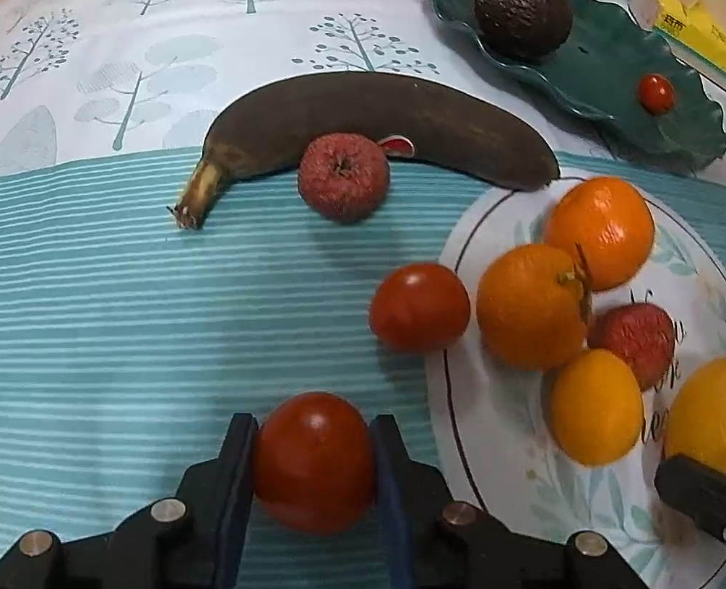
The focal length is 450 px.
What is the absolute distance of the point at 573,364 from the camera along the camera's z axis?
0.124 metres

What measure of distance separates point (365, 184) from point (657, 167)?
0.196m

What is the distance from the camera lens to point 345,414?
105mm

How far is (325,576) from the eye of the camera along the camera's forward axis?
0.106 meters

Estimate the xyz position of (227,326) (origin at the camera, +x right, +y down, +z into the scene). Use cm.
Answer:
(-4.3, 1.0, 13.7)

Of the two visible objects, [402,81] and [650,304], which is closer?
[650,304]

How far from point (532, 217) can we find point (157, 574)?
0.178m

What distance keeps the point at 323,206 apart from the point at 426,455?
0.086 metres

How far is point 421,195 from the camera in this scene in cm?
17.3

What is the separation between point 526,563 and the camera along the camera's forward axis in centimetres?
6.5

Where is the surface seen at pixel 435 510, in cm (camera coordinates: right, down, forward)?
(1.5, 4.1, 7.8)

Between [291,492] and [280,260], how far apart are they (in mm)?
82

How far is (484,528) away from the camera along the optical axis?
0.232ft

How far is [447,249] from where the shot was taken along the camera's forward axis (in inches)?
6.41

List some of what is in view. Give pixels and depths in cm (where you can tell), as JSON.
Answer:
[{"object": "avocado", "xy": [522, 11], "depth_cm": 20.0}, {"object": "small mandarin", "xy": [596, 408], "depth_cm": 11.2}, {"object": "overripe brown banana", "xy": [381, 125], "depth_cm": 15.7}, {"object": "teal striped tablecloth", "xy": [20, 348], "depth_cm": 12.2}, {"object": "white printed circle", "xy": [497, 478], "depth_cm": 12.5}, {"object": "dark green leaf-shaped plate", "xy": [692, 132]}]

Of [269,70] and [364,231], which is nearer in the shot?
[364,231]

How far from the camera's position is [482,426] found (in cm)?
13.3

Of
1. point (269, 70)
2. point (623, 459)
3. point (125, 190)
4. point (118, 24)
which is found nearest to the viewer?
point (623, 459)
